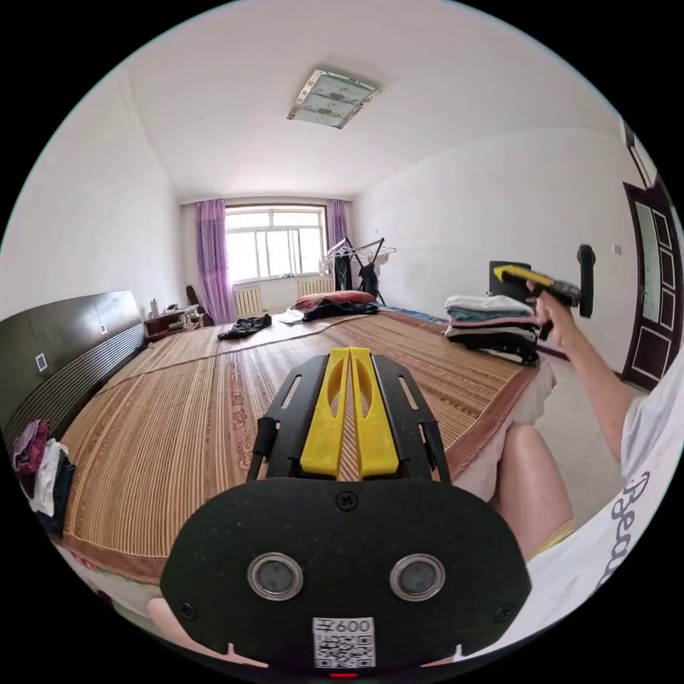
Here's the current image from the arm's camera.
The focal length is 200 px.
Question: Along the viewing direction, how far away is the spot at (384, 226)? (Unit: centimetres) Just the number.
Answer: 599.7

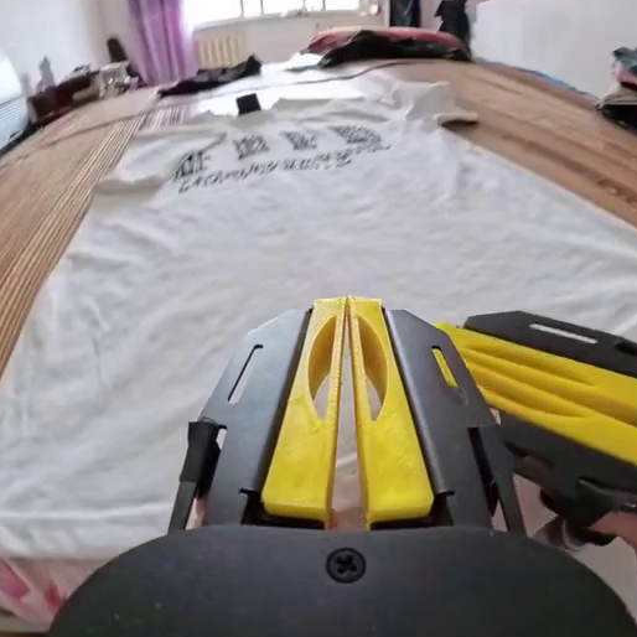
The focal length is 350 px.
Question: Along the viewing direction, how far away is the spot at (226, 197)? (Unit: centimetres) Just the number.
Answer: 55.9

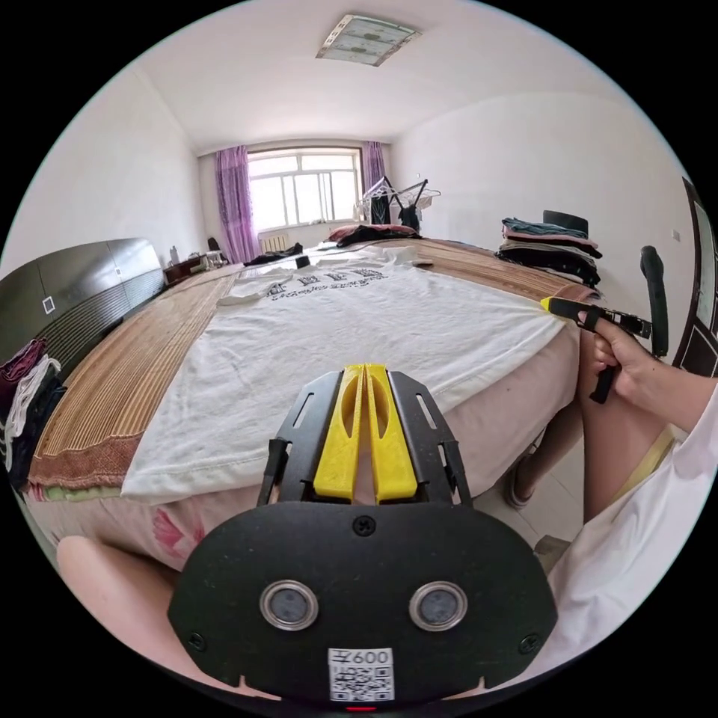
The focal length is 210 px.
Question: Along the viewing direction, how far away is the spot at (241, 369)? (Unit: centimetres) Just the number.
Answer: 34.5

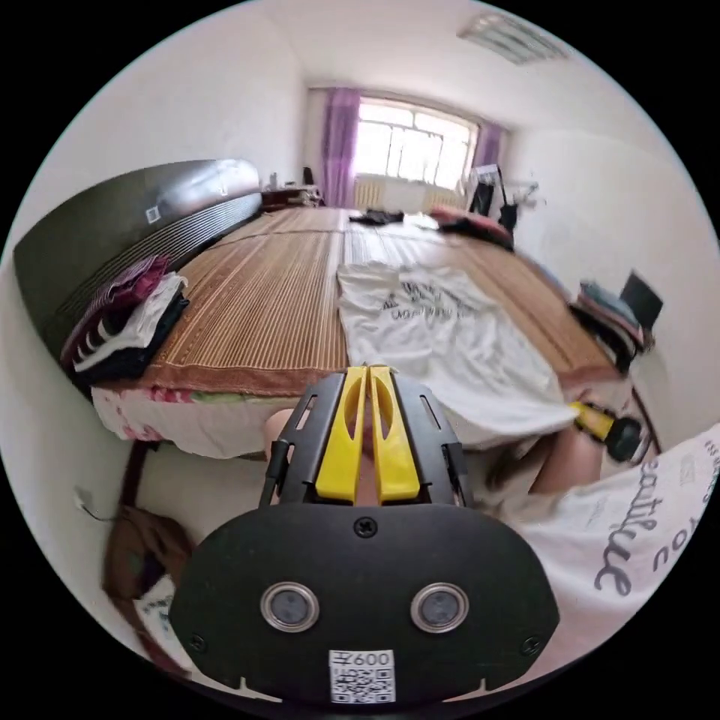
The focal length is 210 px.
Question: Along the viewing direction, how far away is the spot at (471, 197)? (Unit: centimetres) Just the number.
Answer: 405.7

